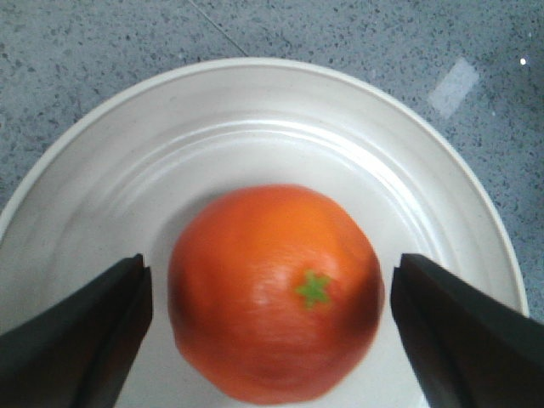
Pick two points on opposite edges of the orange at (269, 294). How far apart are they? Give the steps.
Actual size ≈ 6.4 cm
Edges: (169, 305), (382, 283)
Size in the image = √((382 - 169)² + (305 - 283)²) = 214 px
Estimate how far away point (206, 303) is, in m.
0.114
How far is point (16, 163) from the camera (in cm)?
16.0
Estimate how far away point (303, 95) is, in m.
0.177
